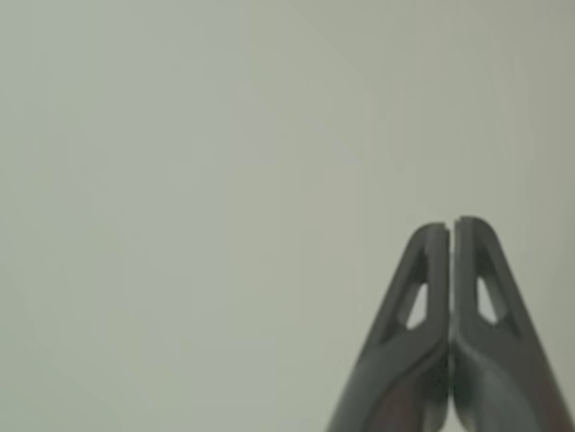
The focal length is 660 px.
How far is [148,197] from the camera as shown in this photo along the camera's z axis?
2.557ft

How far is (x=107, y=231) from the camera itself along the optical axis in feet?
2.665

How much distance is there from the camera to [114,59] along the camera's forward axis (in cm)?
70.6

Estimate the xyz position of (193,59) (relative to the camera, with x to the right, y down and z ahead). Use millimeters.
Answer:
(-91, -157, 688)

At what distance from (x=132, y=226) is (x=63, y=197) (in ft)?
0.252

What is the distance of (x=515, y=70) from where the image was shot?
0.628 m

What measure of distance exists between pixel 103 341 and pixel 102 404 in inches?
4.35

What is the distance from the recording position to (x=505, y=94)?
25.31 inches

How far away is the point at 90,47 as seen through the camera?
2.307 feet

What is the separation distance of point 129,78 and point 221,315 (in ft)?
0.988

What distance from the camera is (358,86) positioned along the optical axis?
669 millimetres

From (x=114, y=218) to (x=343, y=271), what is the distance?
0.854ft

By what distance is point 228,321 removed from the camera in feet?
2.777

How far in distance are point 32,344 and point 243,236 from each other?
326 millimetres

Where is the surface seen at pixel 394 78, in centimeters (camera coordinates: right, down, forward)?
(10.6, -14.0, 65.8)

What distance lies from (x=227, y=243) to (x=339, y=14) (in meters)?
0.295

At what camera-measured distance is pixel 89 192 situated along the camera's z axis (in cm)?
79.0

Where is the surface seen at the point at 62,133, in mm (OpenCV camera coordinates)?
(-230, -89, 760)

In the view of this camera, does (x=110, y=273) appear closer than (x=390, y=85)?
No
